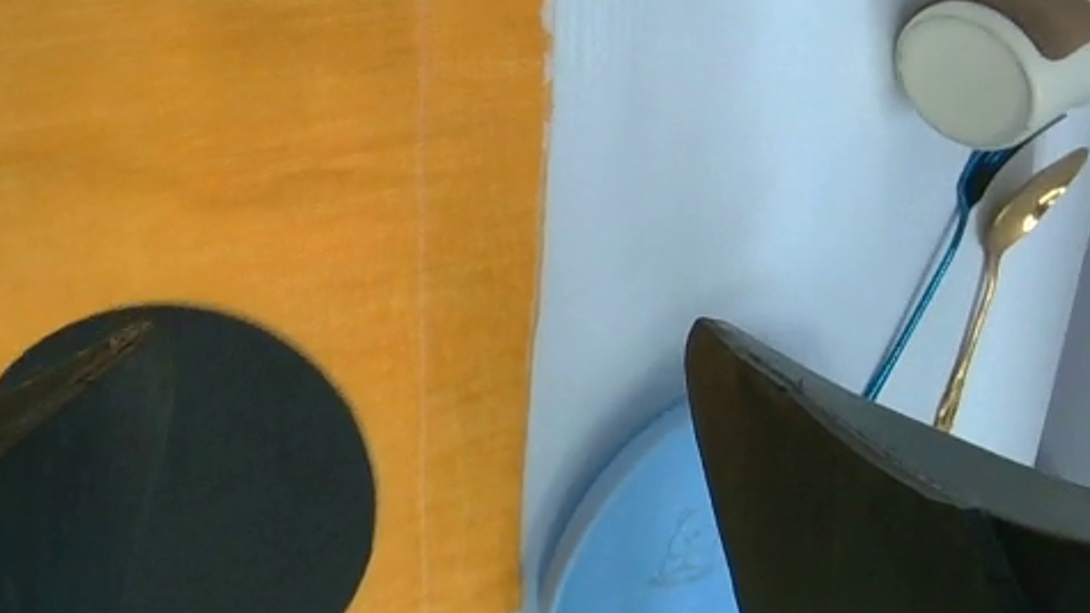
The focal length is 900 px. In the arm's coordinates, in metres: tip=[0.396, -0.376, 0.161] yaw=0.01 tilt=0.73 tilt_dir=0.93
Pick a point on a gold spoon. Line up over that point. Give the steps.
Gold spoon: pixel (1031, 205)
Going straight down, the gripper lands at: (216, 175)
Error right in the picture: about 0.416 m
Error up in the picture: about -0.068 m
Picture right, in the arm's axes = (cos(yaw), sin(yaw)) = (cos(0.01), sin(0.01)) = (1.000, 0.010)
Picture up, in the arm's axes = (-sin(yaw), cos(yaw)) = (-0.010, 1.000)
Move = error right * picture right + error up * picture up = 0.416 * (1.000, 0.010) + (-0.068) * (-0.010, 1.000) = (0.417, -0.064) m
Target = tip + move = (0.396, -0.376) + (0.417, -0.064) = (0.813, -0.440) m
Distance to move = sqrt(0.417^2 + (-0.064)^2) = 0.422 m
Already lined up (within 0.02 m)? 0.422 >= 0.02, so no
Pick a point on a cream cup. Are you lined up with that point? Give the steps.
Cream cup: pixel (1020, 44)
Going straight down, the gripper lands at: (216, 175)
Error right in the picture: about 0.305 m
Error up in the picture: about 0.024 m
Picture right, in the arm's axes = (cos(yaw), sin(yaw)) = (cos(0.01), sin(0.01)) = (1.000, 0.010)
Picture up, in the arm's axes = (-sin(yaw), cos(yaw)) = (-0.010, 1.000)
Move = error right * picture right + error up * picture up = 0.305 * (1.000, 0.010) + 0.024 * (-0.010, 1.000) = (0.305, 0.027) m
Target = tip + move = (0.396, -0.376) + (0.305, 0.027) = (0.701, -0.349) m
Distance to move = sqrt(0.305^2 + 0.027^2) = 0.306 m
Lined up (within 0.02 m)? 0.306 >= 0.02, so no
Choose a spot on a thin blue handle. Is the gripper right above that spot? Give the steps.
Thin blue handle: pixel (925, 295)
Going straight down, the gripper lands at: (216, 175)
Error right in the picture: about 0.353 m
Error up in the picture: about -0.109 m
Picture right, in the arm's axes = (cos(yaw), sin(yaw)) = (cos(0.01), sin(0.01)) = (1.000, 0.010)
Picture up, in the arm's axes = (-sin(yaw), cos(yaw)) = (-0.010, 1.000)
Move = error right * picture right + error up * picture up = 0.353 * (1.000, 0.010) + (-0.109) * (-0.010, 1.000) = (0.354, -0.105) m
Target = tip + move = (0.396, -0.376) + (0.354, -0.105) = (0.750, -0.481) m
Distance to move = sqrt(0.354^2 + (-0.105)^2) = 0.369 m
Lined up (within 0.02 m)? 0.369 >= 0.02, so no
